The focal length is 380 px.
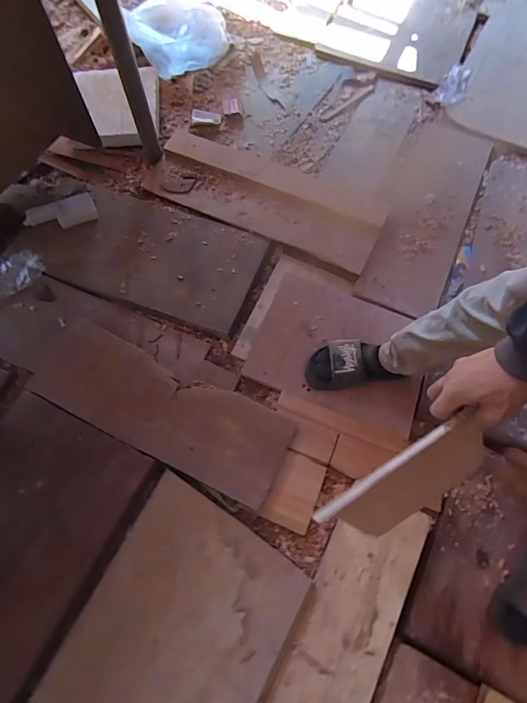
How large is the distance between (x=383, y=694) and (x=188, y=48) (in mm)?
1661

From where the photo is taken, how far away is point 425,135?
3.795ft

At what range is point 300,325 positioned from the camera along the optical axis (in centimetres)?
91.5

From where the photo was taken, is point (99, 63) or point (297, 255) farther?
point (99, 63)

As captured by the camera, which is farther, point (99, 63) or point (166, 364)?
point (99, 63)

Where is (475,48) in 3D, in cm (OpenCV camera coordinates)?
(68.5, -97.9, 123.9)

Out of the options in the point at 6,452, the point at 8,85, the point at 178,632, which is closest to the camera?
the point at 178,632

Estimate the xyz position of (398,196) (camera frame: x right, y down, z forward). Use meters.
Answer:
(0.373, -0.430, 1.064)

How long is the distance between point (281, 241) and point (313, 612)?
2.727ft

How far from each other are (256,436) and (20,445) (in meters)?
0.471

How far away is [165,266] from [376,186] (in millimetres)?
628

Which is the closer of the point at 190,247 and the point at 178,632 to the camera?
the point at 178,632

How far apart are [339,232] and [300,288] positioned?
0.204 m

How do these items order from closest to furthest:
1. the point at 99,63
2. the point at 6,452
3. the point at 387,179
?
the point at 6,452, the point at 387,179, the point at 99,63

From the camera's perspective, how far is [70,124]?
3.274ft

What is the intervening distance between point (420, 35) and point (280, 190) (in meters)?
0.817

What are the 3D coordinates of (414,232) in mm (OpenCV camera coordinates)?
(408, -321, 1034)

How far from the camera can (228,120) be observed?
1178mm

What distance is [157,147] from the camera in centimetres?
110.3

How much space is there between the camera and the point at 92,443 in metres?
0.772

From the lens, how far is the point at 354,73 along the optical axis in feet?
4.066

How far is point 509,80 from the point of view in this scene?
3.847ft

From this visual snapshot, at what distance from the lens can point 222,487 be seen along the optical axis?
75.1 centimetres
